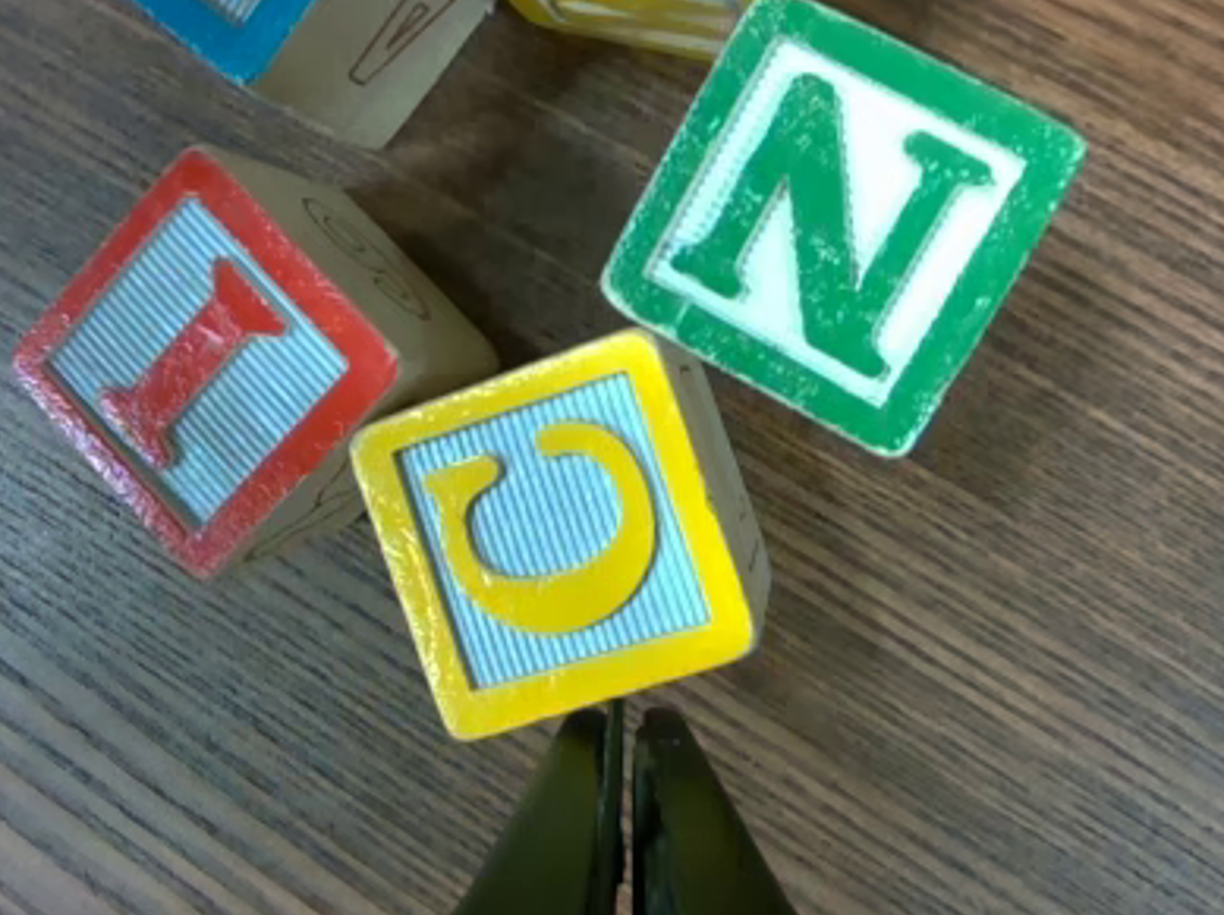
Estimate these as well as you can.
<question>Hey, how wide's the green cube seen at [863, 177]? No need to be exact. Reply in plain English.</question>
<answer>I'd put it at 3 centimetres.</answer>
